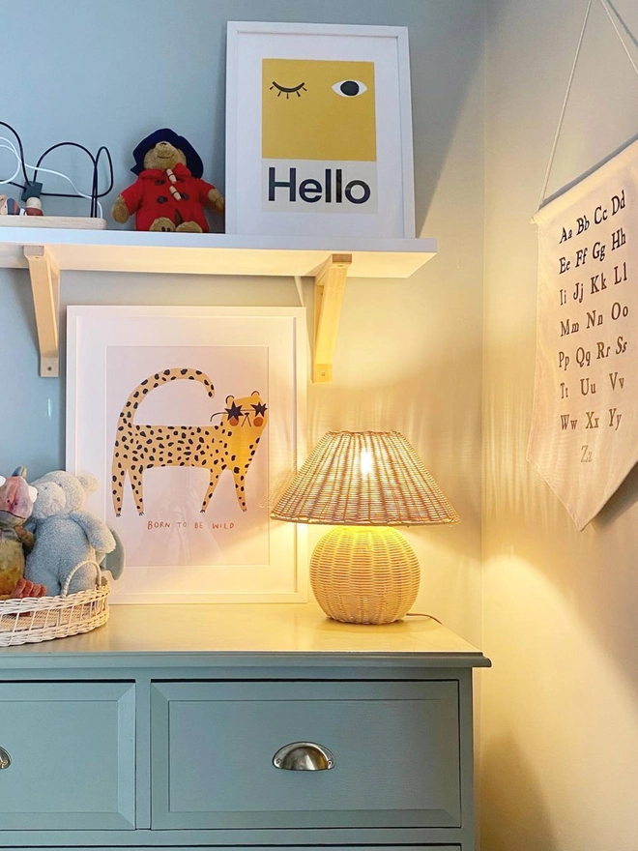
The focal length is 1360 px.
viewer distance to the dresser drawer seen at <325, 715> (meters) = 2.27
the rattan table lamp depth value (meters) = 2.44
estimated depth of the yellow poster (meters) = 2.73
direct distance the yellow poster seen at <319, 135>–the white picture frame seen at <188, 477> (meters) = 0.73
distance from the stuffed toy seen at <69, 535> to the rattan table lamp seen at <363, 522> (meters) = 0.53
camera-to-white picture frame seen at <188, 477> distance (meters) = 2.72
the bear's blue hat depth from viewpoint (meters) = 2.69
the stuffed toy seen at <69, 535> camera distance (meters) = 2.46
